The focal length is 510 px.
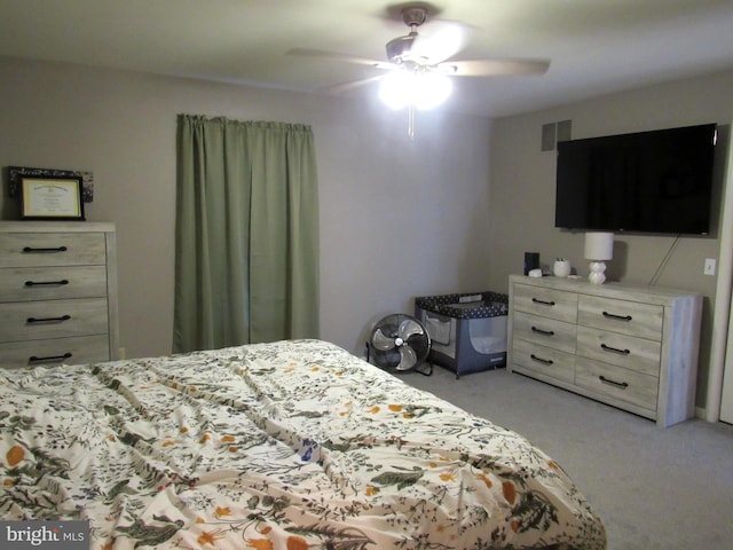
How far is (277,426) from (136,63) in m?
2.79

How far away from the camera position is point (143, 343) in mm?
3717

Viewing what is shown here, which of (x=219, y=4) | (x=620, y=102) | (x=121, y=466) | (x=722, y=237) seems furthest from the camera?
(x=620, y=102)

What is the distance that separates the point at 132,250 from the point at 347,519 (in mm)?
3008

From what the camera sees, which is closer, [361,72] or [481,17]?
[481,17]

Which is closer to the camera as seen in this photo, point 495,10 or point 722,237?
point 495,10

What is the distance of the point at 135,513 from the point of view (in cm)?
120

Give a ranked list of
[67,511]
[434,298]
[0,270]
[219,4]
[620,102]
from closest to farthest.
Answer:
[67,511] → [219,4] → [0,270] → [620,102] → [434,298]

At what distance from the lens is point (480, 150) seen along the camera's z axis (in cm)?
508

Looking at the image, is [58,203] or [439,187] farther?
[439,187]

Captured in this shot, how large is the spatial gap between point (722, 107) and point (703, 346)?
1593 mm

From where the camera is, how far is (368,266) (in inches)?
180

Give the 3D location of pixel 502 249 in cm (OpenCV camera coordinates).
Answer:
(137, -26, 514)

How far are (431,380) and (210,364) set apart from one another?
2.23m

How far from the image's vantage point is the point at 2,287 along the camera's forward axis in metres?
2.83

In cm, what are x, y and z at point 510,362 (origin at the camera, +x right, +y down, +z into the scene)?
(124, 76, 439)

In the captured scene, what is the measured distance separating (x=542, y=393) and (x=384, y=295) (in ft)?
5.24

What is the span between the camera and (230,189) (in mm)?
3811

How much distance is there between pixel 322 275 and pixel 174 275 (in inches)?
46.9

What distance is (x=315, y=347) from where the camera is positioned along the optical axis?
8.80 feet

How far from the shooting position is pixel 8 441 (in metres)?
1.49

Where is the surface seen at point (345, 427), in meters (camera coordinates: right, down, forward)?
(-0.07, 0.51, 1.69)

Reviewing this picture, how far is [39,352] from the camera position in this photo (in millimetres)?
2939
